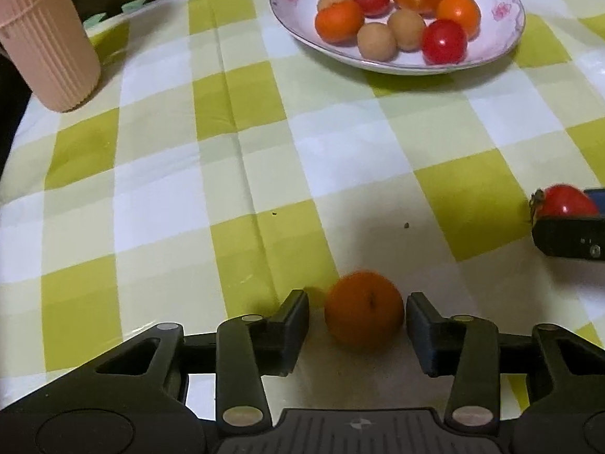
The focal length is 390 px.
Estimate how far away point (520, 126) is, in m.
0.232
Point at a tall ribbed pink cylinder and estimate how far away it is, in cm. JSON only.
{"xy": [64, 66], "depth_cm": 19.7}
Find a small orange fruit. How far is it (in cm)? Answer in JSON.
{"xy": [365, 306], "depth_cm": 14.8}
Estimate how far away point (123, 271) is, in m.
0.175
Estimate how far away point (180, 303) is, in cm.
17.1
